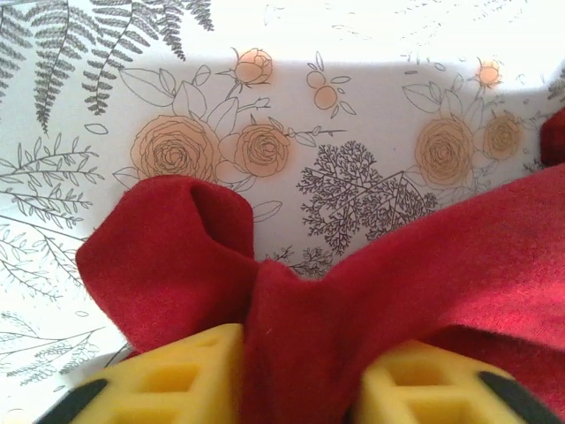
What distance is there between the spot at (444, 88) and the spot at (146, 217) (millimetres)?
172
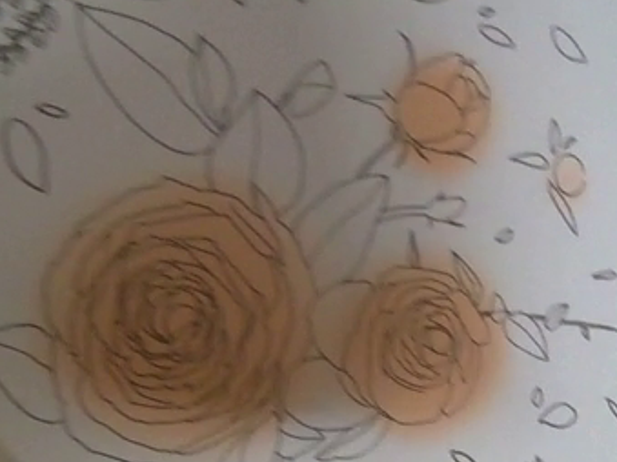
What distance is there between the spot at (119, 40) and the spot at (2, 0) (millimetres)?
16
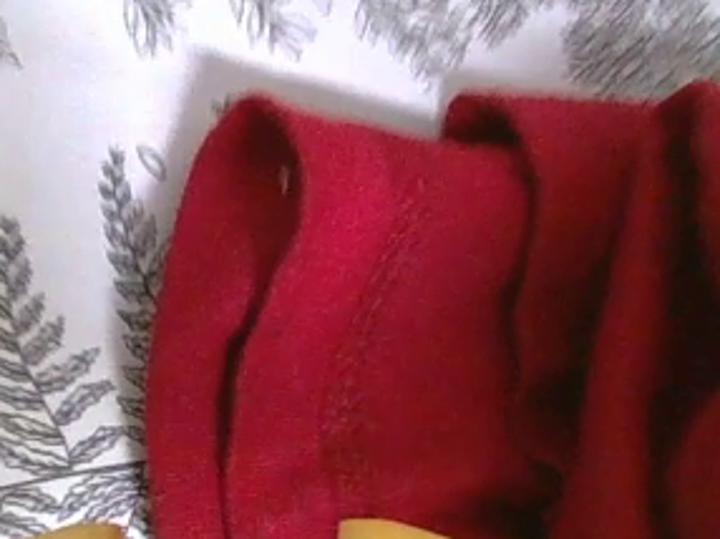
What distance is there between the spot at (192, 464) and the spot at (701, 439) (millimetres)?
67
